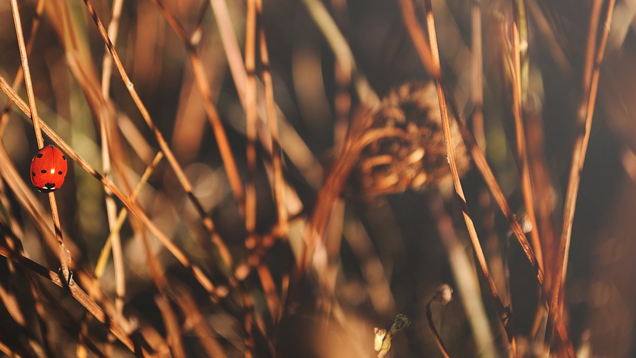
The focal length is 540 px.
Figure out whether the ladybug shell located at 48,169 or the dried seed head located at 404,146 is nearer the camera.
ladybug shell
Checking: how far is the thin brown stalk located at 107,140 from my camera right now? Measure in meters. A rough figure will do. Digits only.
0.09
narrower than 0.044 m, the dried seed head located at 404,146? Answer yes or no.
yes
